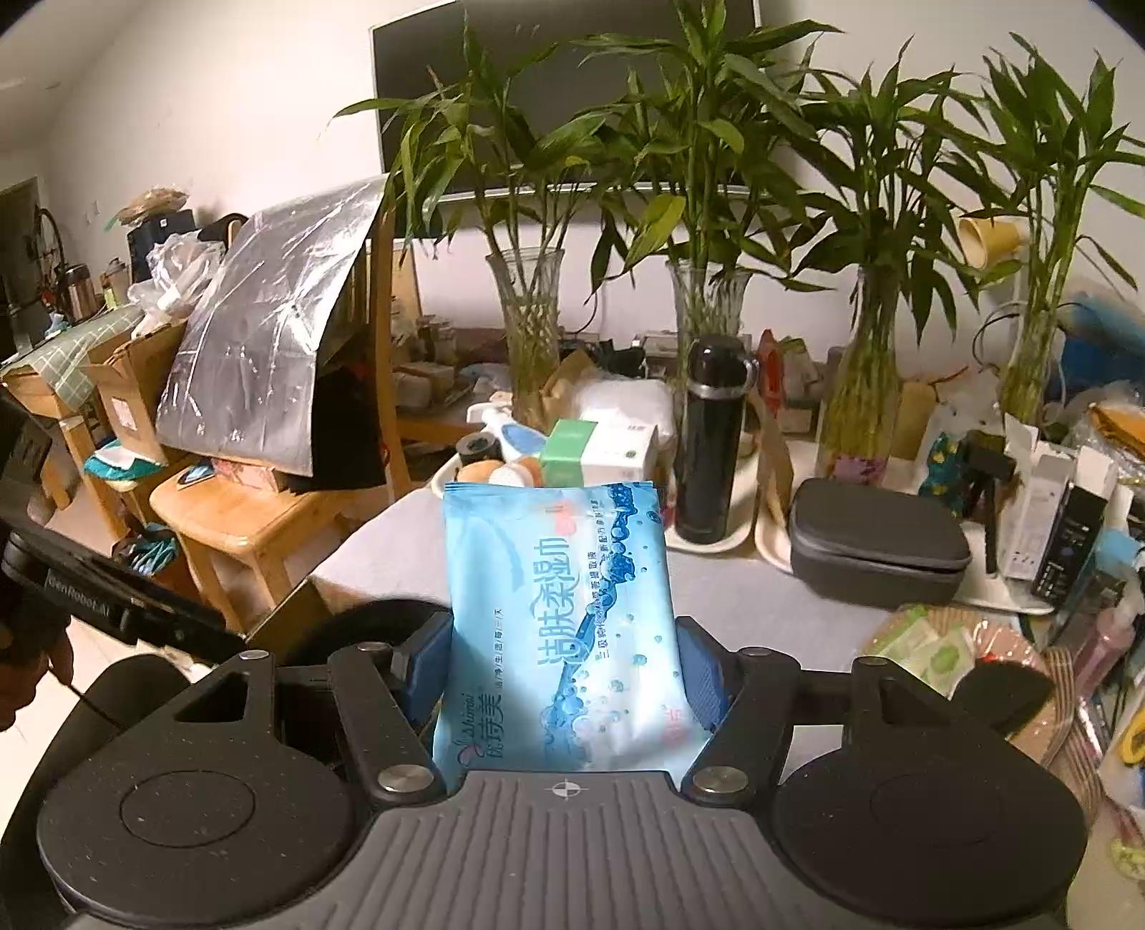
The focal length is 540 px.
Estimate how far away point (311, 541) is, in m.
0.87
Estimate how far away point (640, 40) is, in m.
0.37
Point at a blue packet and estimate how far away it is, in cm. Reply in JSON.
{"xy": [562, 657], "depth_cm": 12.6}
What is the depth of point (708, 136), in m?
0.46
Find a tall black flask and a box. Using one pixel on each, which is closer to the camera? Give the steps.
Tall black flask: at (721, 369), depth ~ 49.8 cm
Box: at (129, 373), depth ~ 80.8 cm
Comparison: 49.8 < 80.8
Answer: tall black flask
